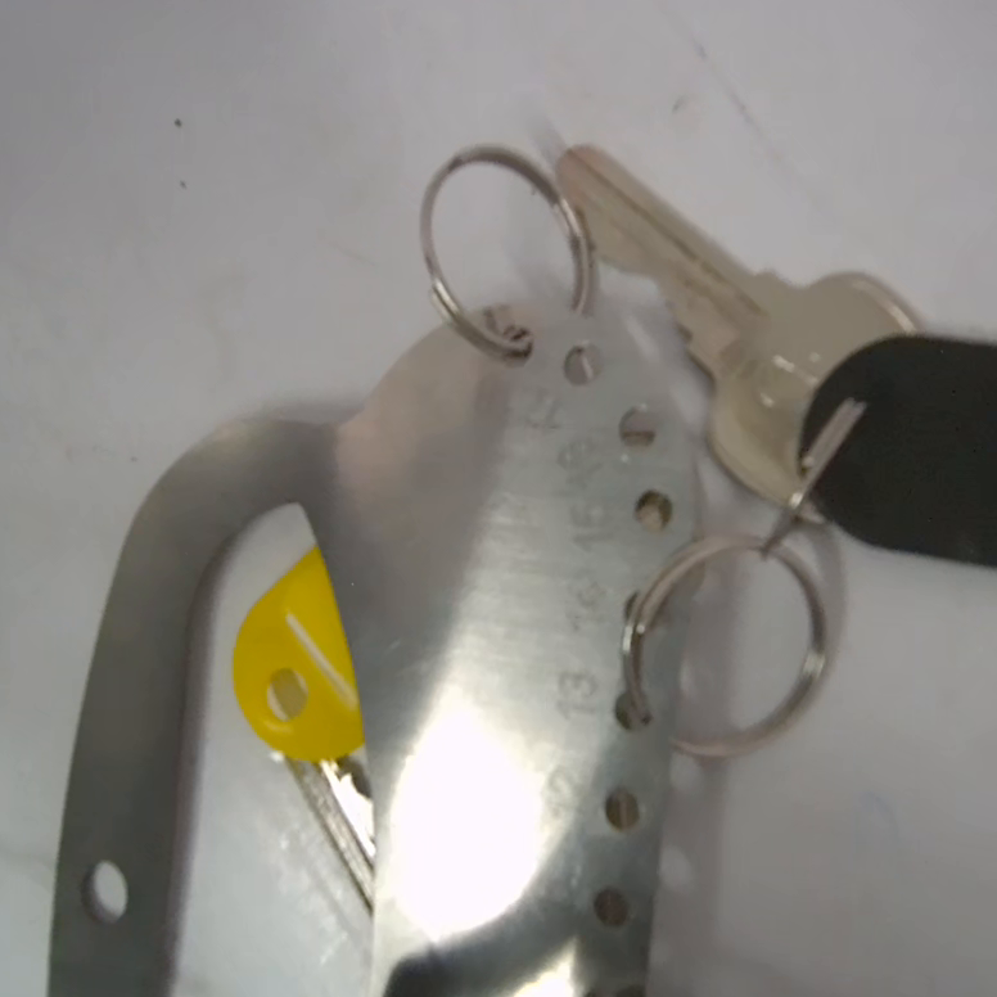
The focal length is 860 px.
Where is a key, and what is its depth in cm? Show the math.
Location: (771, 330)
Edges: (572, 200), (818, 387)
Size in pixels = √((818 - 572)² + (387 - 200)²) = 309 px
True size ≈ 3.8 cm
Depth = focal length · true size / size in pixels = 860 · 3.8 / 309 = 10.6 cm
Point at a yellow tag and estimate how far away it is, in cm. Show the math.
Location: (292, 645)
Edges: (271, 588), (313, 760)
Size in pixels = √((313 - 271)² + (760 - 588)²) = 177 px
True size ≈ 2.2 cm
Depth = focal length · true size / size in pixels = 860 · 2.2 / 177 = 10.7 cm
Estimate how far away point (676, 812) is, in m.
0.102
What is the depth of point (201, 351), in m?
0.122
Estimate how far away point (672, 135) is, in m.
0.106
